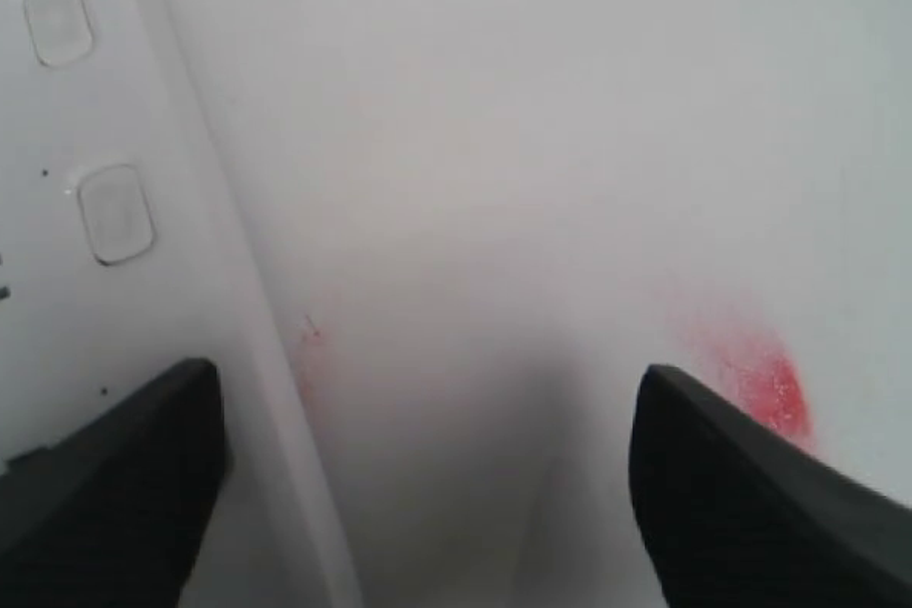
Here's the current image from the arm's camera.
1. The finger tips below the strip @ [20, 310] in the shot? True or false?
true
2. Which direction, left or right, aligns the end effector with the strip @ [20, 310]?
left
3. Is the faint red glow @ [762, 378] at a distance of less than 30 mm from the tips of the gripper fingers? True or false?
false
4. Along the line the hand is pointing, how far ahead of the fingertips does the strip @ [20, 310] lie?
1.5 cm
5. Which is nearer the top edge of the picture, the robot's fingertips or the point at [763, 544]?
the robot's fingertips
